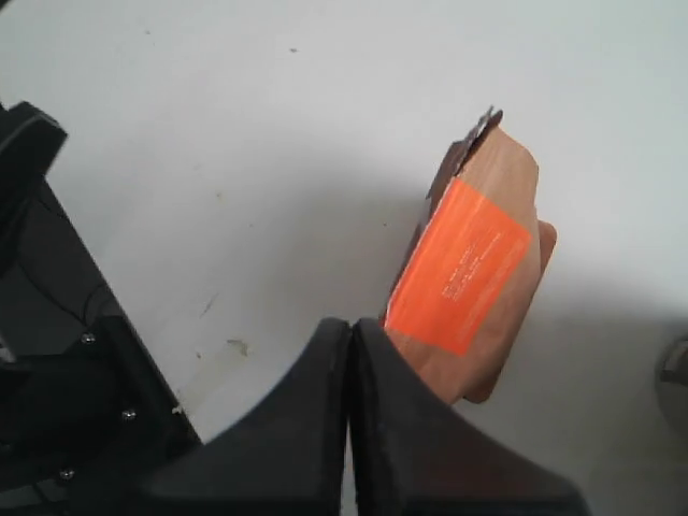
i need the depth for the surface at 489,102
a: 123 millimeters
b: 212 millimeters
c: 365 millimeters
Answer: c: 365 millimeters
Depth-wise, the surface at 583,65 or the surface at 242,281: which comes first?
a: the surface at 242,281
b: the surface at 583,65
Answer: b: the surface at 583,65
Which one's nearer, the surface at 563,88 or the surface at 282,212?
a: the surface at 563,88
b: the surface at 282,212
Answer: a: the surface at 563,88
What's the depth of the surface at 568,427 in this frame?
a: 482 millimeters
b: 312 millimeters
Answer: b: 312 millimeters
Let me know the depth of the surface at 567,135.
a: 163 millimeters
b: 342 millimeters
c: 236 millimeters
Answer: b: 342 millimeters
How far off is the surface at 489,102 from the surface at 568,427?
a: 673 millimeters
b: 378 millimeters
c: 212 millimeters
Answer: c: 212 millimeters
